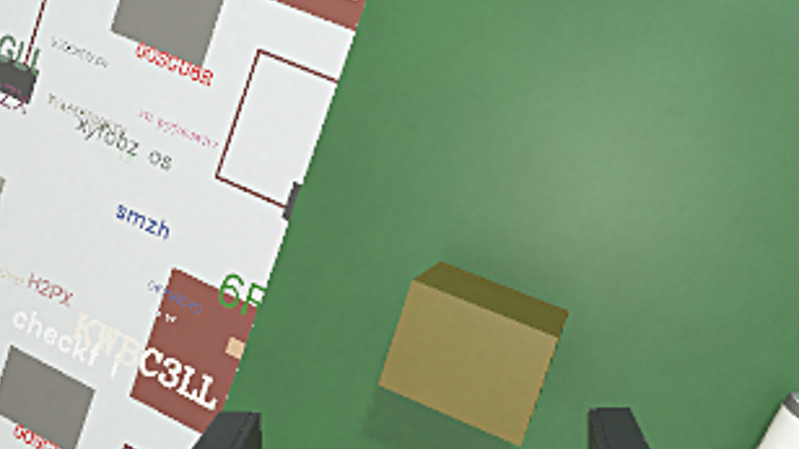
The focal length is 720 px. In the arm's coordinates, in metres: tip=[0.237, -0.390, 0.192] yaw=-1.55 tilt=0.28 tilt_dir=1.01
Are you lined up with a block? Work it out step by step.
Block: at (473, 349)
Where the gripper would land: (537, 279)
Offset right in the image ≈ -0.017 m
Offset up in the image ≈ -0.019 m
Image right, in the arm's axes = (cos(yaw), sin(yaw)) = (cos(-1.55), sin(-1.55)) = (0.021, -1.000)
Image up, in the arm's axes = (-sin(yaw), cos(yaw)) = (1.000, 0.021)
Move = offset right · image right + offset up · image up = -0.017 · (0.021, -1.000) + (-0.019) · (1.000, 0.021) = (-0.019, 0.017) m
Goal = tip + move = (0.237, -0.390) + (-0.019, 0.017) = (0.218, -0.373) m
Length of the move = √((-0.019)² + 0.017²) = 0.025 m
Lined up (within 0.02 m)? 0.025 ≥ 0.02, so no
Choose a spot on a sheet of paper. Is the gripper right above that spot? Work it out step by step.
Sheet of paper: at (94, 188)
Where the gripper would land: (537, 279)
Offset right in the image ≈ -0.212 m
Offset up in the image ≈ 0.033 m
Image right, in the arm's axes = (cos(yaw), sin(yaw)) = (cos(-1.55), sin(-1.55)) = (0.021, -1.000)
Image up, in the arm's axes = (-sin(yaw), cos(yaw)) = (1.000, 0.021)
Move = offset right · image right + offset up · image up = -0.212 · (0.021, -1.000) + 0.033 · (1.000, 0.021) = (0.029, 0.213) m
Goal = tip + move = (0.237, -0.390) + (0.029, 0.213) = (0.266, -0.177) m
Length of the move = √(0.029² + 0.213²) = 0.215 m
Lined up (within 0.02 m)? 0.215 ≥ 0.02, so no
